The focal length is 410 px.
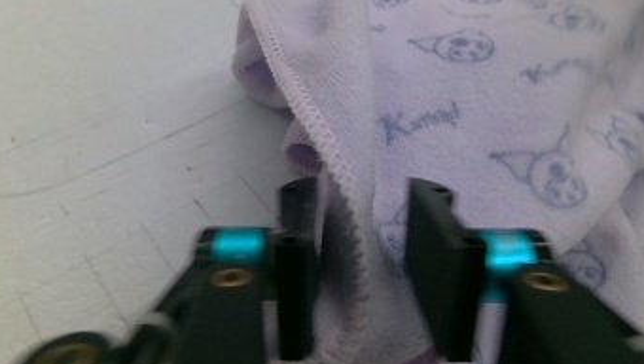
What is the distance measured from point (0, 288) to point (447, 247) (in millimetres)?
129

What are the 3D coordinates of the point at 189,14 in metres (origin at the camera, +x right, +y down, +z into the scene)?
(-0.068, -0.086, 0.213)

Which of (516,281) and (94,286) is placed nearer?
(516,281)

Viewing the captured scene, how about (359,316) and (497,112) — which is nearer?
(359,316)

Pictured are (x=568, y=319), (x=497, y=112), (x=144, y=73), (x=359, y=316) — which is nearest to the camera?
(x=568, y=319)

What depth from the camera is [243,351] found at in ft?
0.16

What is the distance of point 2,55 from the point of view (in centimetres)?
17.6

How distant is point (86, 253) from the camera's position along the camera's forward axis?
13.2cm

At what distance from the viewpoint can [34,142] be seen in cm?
15.3

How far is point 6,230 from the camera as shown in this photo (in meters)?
0.13

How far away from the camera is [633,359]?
0.05 m

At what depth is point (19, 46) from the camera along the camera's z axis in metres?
0.18

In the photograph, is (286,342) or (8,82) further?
(8,82)

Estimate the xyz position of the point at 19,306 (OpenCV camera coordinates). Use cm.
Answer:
(-8.9, 3.7, 11.9)

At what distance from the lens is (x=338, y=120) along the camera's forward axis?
0.10 m

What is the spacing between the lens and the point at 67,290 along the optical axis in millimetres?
124

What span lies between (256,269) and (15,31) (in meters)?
0.19

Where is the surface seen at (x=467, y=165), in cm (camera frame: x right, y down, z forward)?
(4.1, -0.5, 11.7)

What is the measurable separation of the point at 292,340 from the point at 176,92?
0.14m

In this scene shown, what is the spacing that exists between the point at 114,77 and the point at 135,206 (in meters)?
0.07

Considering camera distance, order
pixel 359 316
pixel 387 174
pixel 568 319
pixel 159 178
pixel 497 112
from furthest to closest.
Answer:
1. pixel 159 178
2. pixel 497 112
3. pixel 387 174
4. pixel 359 316
5. pixel 568 319
